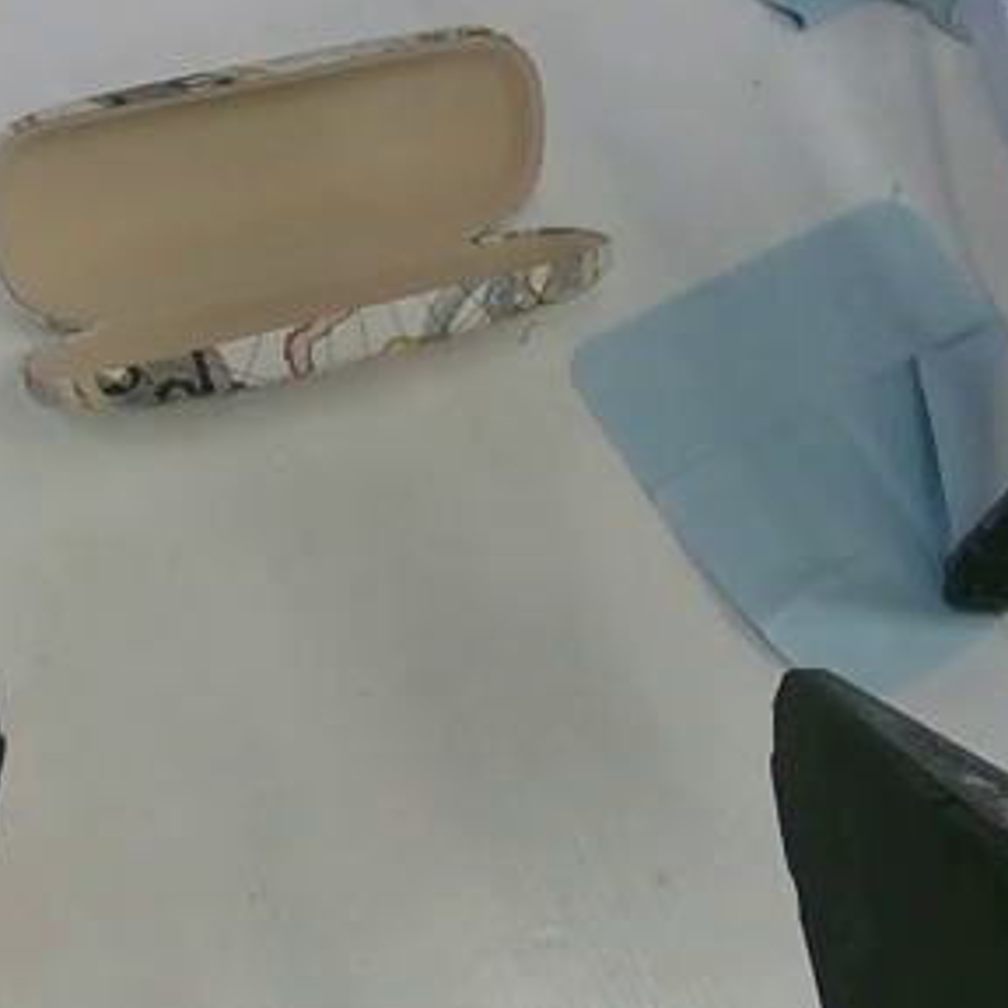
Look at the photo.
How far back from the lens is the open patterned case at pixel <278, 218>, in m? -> roughly 0.382 m
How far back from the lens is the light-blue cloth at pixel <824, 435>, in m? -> roughly 0.406 m
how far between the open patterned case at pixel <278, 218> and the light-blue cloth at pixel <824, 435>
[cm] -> roughly 17.2 cm
